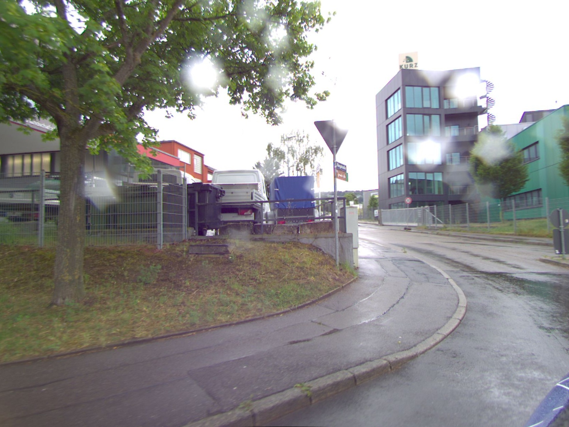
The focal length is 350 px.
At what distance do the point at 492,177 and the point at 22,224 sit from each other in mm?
30936

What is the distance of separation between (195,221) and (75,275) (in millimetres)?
2730

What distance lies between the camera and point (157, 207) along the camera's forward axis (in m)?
8.60

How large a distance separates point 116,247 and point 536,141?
35997mm

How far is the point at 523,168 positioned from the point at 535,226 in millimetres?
9301

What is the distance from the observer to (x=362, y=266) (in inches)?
328

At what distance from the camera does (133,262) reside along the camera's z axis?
6570mm

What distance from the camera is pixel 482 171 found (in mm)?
28959

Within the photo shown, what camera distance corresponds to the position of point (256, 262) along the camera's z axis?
260 inches

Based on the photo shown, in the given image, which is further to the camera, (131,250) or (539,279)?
(539,279)

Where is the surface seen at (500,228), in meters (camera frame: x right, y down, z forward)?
(14.39, 0.96, 23.50)

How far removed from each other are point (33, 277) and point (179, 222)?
108 inches

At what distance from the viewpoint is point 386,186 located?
186 ft

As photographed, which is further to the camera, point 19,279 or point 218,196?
point 218,196

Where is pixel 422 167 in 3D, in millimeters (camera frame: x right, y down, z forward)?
(19640, -6262, 50138)

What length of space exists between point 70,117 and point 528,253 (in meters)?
13.8

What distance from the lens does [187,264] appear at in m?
6.50

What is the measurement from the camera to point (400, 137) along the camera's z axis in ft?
169

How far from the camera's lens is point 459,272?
8.49 m

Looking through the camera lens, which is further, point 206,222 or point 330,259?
point 206,222

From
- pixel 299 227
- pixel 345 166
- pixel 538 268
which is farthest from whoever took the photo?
pixel 538 268

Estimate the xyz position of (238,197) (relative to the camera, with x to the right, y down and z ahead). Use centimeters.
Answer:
(-127, -43, 979)

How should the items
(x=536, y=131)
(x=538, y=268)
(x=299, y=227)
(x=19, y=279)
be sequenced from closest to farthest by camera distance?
(x=19, y=279) → (x=299, y=227) → (x=538, y=268) → (x=536, y=131)
